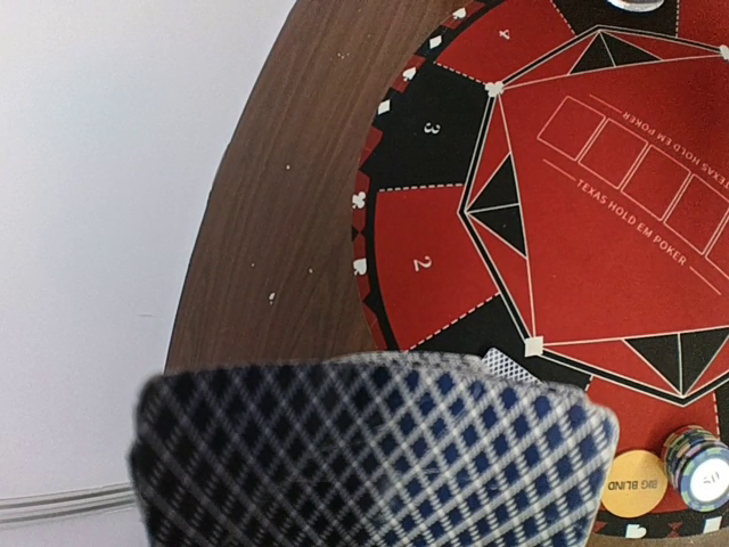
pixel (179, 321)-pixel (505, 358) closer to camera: Pixel (505, 358).
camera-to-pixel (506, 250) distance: 260 mm.
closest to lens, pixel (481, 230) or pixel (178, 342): Pixel (481, 230).
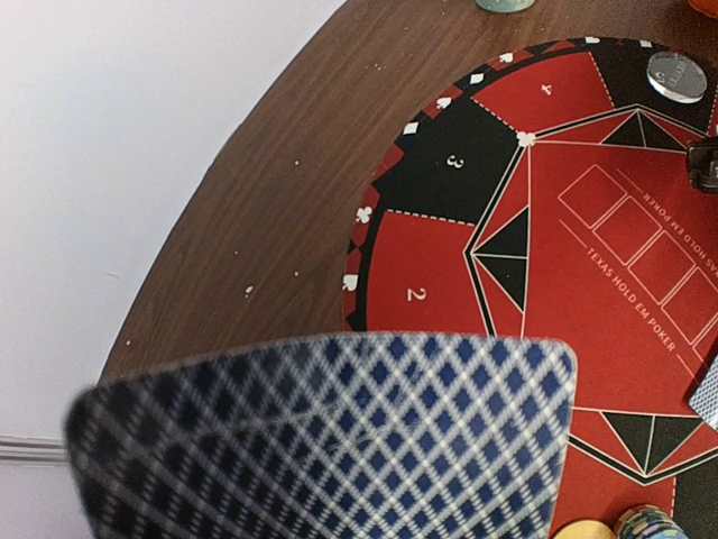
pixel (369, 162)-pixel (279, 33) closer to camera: Pixel (369, 162).
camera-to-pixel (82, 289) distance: 376 mm.
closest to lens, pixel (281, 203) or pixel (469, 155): Pixel (469, 155).
